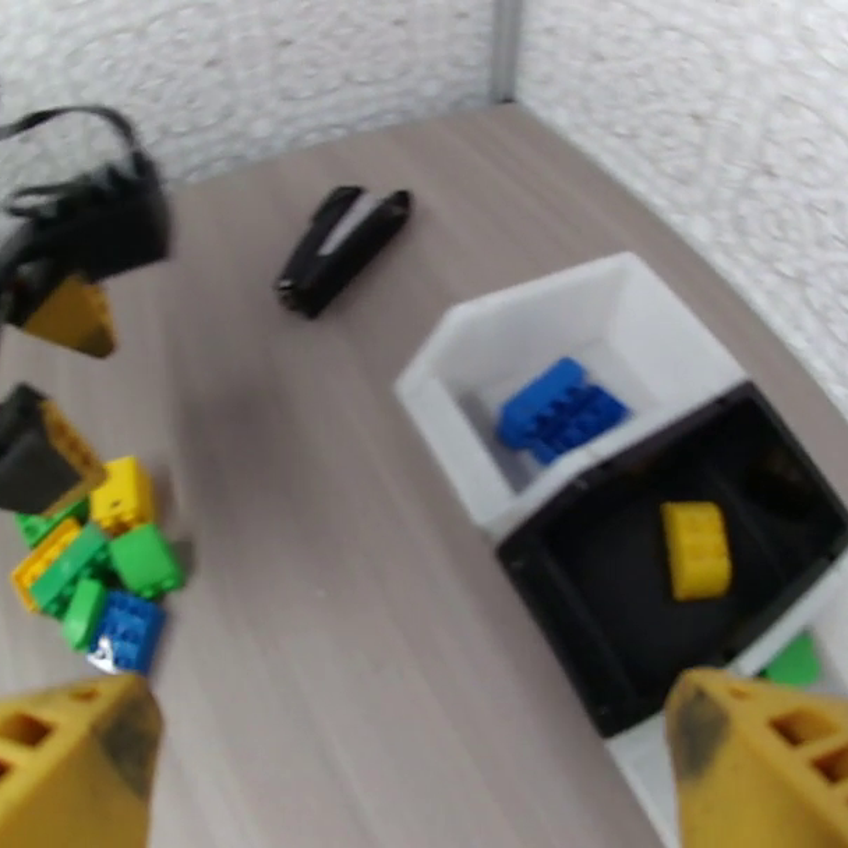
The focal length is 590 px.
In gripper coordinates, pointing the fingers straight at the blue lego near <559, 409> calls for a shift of 8.6 centimeters right and 7.0 centimeters down.
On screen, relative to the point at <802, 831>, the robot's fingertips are higher.
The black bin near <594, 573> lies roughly 25.9 centimeters from the fingertips.
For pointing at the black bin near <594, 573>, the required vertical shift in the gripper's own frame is down.
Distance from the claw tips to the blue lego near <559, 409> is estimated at 29.0 centimeters.
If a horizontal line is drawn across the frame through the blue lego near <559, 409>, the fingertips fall below it.
